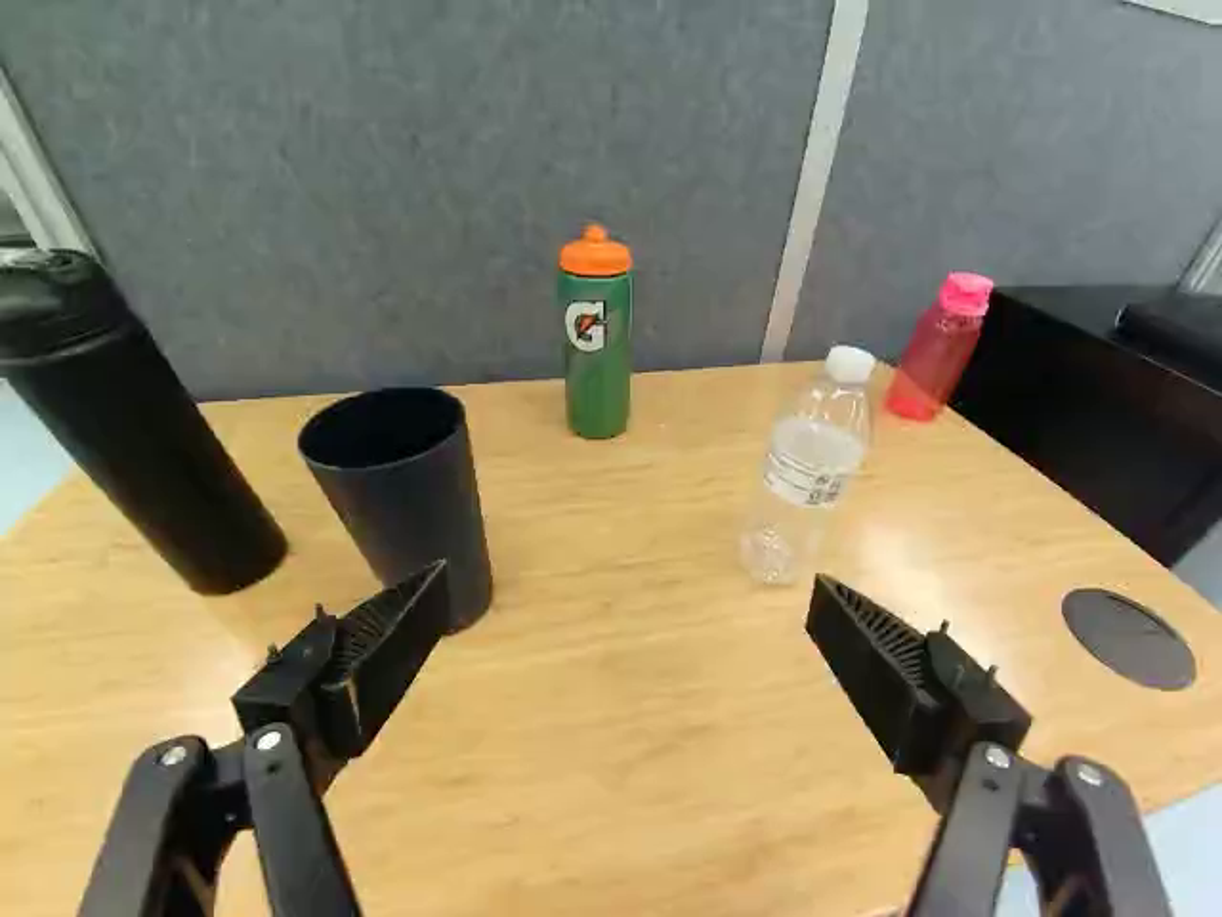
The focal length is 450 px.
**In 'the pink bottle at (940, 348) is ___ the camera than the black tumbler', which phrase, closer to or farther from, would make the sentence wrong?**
Closer to

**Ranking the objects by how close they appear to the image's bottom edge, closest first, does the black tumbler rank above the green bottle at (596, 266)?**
Yes

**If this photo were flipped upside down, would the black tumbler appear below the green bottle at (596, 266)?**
No

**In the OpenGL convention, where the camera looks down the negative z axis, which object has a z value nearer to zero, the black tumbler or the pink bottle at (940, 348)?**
The black tumbler

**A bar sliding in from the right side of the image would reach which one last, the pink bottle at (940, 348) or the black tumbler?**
The black tumbler

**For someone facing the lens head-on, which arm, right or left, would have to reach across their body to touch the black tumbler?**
Left

